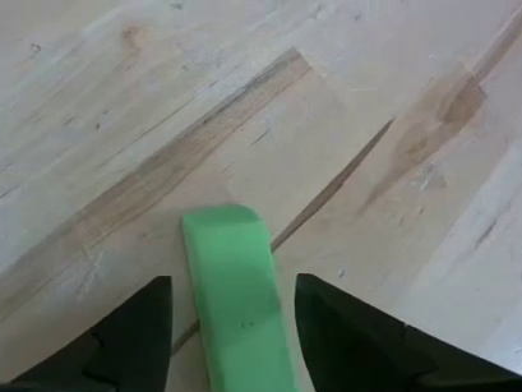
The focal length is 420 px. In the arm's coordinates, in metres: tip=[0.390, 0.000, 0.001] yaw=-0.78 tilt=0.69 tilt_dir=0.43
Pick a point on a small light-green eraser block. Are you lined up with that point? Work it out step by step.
Small light-green eraser block: at (240, 318)
Where the gripper would land, going straight down: (241, 296)
Gap right in the picture ≈ -0.003 m
Gap up in the picture ≈ -0.006 m
Picture right, in the arm's axes = (cos(yaw), sin(yaw)) = (cos(-0.78), sin(-0.78)) = (0.711, -0.703)
Picture up, in the arm's axes = (-sin(yaw), cos(yaw)) = (0.703, 0.711)
Move = gap right * picture right + gap up * picture up = -0.003 * (0.711, -0.703) + (-0.006) * (0.703, 0.711) = (-0.006, -0.002) m
Target = tip + move = (0.390, 0.000) + (-0.006, -0.002) = (0.384, -0.002) m
Length of the move = sqrt((-0.006)^2 + (-0.002)^2) = 0.006 m
Lined up (within 0.02 m)? 0.006 < 0.02, so yes
